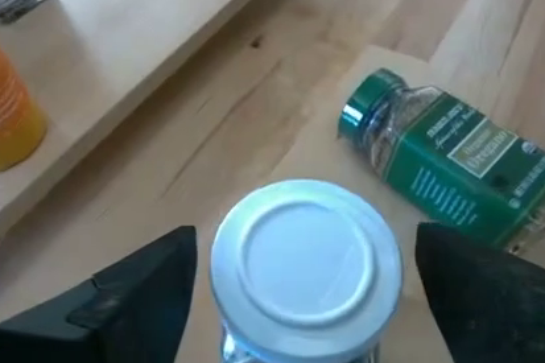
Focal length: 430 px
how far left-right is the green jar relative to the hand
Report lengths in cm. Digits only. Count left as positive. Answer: -7.7
